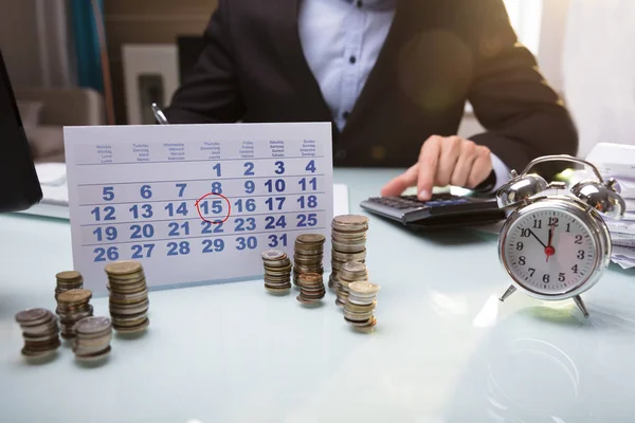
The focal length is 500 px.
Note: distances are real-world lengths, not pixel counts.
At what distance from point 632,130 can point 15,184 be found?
36.9 inches

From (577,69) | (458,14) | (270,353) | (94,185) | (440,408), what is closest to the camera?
(440,408)

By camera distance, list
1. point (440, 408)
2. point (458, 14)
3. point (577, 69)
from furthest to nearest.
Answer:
point (458, 14), point (577, 69), point (440, 408)

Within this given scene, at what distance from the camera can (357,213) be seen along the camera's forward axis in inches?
33.8

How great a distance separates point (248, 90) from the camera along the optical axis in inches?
63.8

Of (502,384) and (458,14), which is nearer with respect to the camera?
(502,384)

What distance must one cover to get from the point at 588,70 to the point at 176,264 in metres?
1.02

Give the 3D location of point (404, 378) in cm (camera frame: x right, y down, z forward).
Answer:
(7, 12, 38)

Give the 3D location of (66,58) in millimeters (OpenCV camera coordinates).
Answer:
(-2023, -1231, 4035)

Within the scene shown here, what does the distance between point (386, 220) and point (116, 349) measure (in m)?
0.51

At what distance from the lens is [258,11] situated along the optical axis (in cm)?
151

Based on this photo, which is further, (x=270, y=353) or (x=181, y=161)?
(x=181, y=161)

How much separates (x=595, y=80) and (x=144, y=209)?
100 cm

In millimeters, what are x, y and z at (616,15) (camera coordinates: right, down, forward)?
(561, -368, 940)

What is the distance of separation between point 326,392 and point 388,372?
6 centimetres

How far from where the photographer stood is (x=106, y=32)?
3.96 meters

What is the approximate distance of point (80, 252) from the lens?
0.53 m

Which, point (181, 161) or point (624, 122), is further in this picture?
point (624, 122)

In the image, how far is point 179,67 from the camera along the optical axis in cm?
371

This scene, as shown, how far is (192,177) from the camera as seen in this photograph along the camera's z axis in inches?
21.9

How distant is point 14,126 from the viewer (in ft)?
1.59

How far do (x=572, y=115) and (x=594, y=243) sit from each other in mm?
941

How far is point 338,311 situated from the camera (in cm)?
50
